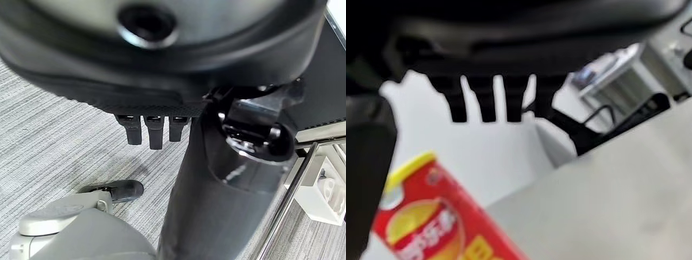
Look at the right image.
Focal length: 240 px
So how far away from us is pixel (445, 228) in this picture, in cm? 13.0 centimeters
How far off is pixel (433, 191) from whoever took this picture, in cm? 13.5 centimeters
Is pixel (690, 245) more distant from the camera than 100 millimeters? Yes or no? yes
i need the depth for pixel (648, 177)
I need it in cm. 30.9 centimeters
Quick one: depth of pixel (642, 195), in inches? 11.4 inches
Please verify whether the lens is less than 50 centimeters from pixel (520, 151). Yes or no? no
